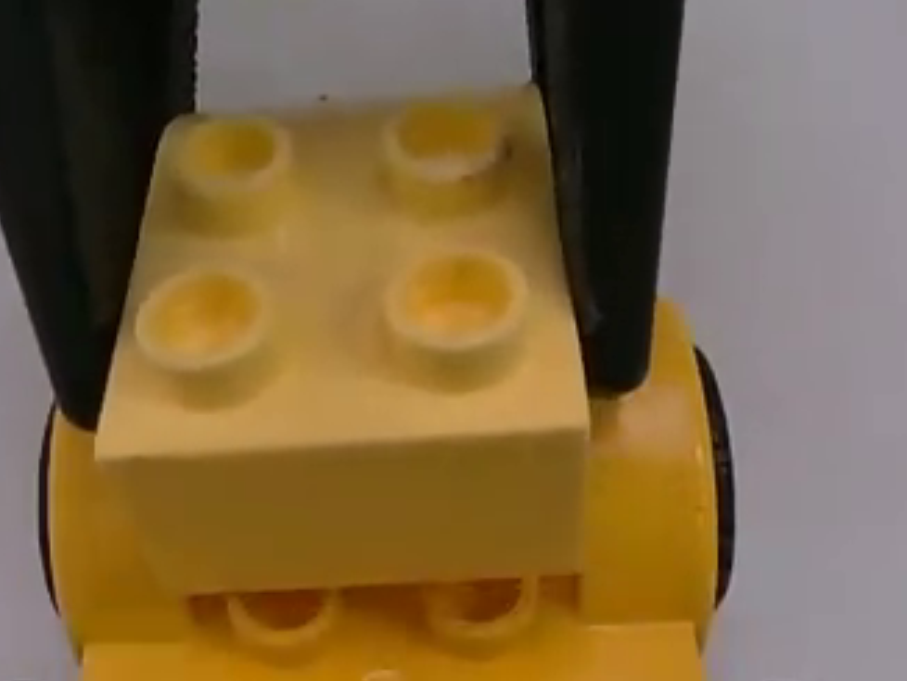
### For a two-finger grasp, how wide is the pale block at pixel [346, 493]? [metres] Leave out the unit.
0.03

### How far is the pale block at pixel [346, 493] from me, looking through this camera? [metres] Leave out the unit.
0.08

